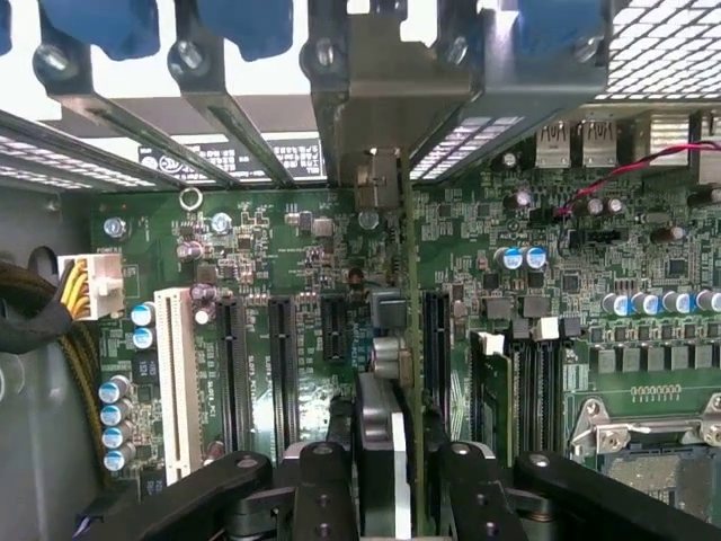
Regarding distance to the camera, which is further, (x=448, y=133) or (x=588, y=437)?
(x=588, y=437)

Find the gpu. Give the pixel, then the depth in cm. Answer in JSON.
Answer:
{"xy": [381, 445], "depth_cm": 10.8}

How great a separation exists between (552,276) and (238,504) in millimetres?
147

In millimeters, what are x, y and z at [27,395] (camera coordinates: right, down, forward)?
(-112, 40, 147)

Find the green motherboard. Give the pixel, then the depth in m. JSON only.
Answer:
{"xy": [281, 259], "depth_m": 0.177}

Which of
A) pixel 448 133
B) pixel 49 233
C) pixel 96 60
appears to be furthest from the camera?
pixel 49 233

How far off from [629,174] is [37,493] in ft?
0.811

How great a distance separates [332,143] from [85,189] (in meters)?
0.107

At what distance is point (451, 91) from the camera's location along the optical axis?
72mm

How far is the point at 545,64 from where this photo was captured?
0.068m

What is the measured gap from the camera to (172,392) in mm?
167

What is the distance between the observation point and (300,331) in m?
0.179

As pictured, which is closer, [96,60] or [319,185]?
[96,60]

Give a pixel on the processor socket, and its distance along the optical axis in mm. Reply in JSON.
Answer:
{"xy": [648, 433], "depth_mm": 186}

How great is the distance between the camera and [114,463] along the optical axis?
0.170 metres

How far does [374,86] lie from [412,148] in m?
0.049

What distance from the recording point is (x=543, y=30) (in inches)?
2.42

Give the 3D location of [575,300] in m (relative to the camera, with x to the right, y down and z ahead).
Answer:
(0.089, 0.010, 0.183)

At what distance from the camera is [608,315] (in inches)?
7.24

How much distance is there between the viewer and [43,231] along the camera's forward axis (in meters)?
0.157
